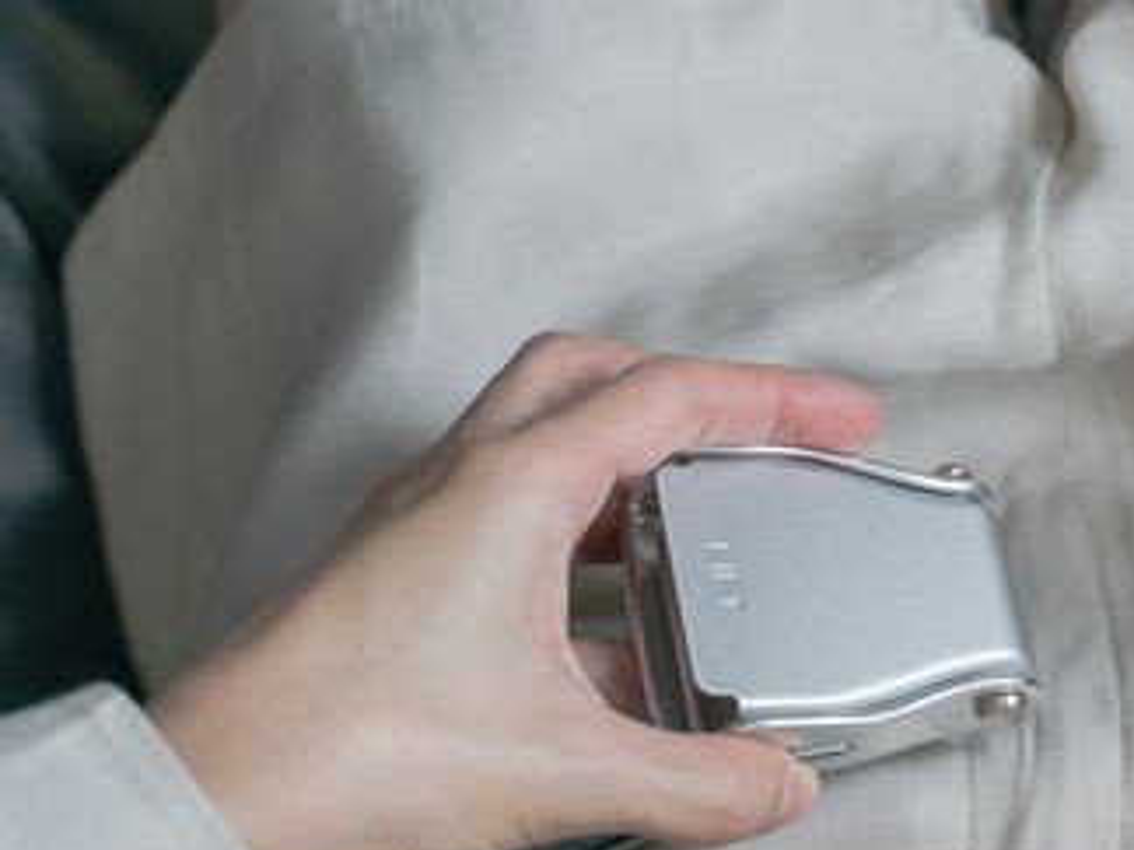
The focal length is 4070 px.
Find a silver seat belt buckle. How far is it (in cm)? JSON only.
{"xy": [824, 603], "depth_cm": 71.8}
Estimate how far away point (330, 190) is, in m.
0.79
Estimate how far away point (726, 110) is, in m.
0.79
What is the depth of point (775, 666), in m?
0.71
